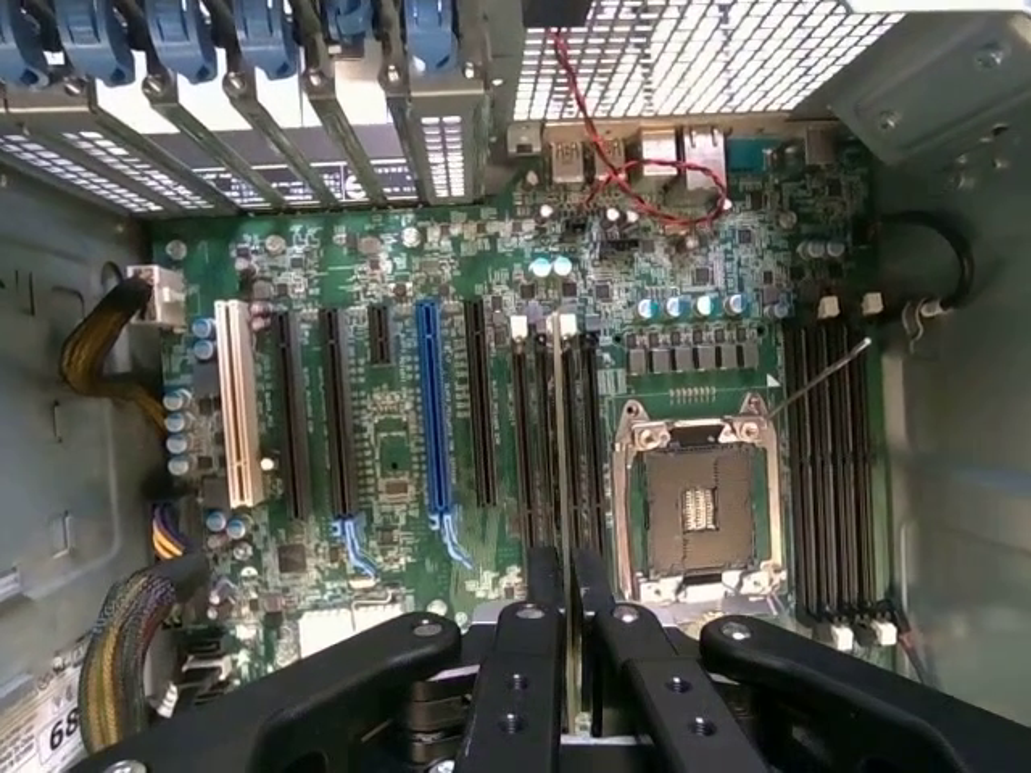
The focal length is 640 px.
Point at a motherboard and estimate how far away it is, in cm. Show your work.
Pixel: (395, 379)
Edge pixels: (168, 446), (791, 373)
Apparent size = sqrt((791 - 168)^2 + (446 - 373)^2) = 627 px
Physical size: about 27.8 cm
Depth = focal length * physical size / apparent size = 640 * 27.8 / 627 = 28.4 cm
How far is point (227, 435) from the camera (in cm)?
26.2
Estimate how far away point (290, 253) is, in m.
0.278
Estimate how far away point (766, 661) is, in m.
0.095
